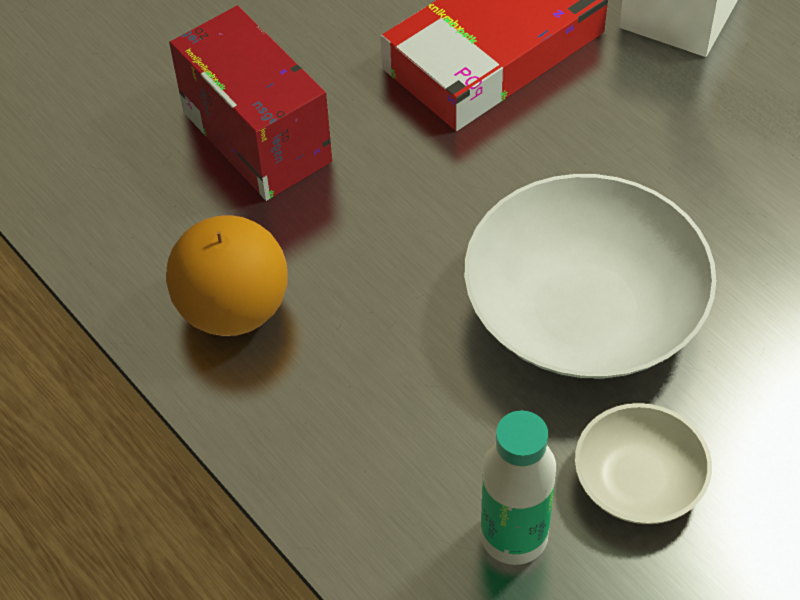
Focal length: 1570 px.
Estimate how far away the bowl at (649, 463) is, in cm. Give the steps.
Actual size ≈ 8.8 cm
Opposite edges: (575, 463), (711, 463)
Size in pixels = 711 - 575 = 136 px
Depth = focal length · actual size / size in pixels = 1570 · 8.8 / 136 = 101.6 cm
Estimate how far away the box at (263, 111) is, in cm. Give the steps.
Actual size ≈ 14.1 cm
Opposite edges: (188, 31), (317, 169)
Size in pixels = √((317 - 188)² + (169 - 31)²) = 189 px
Depth = focal length · actual size / size in pixels = 1570 · 14.1 / 189 = 117.1 cm
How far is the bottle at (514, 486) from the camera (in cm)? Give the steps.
Actual size ≈ 4.2 cm
Opposite edges: (482, 485), (553, 489)
Size in pixels = √((553 - 482)² + (489 - 485)²) = 71 px
Depth = focal length · actual size / size in pixels = 1570 · 4.2 / 71 = 92.9 cm
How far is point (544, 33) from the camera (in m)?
1.22
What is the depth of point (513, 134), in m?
1.22
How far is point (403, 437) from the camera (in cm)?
106.3
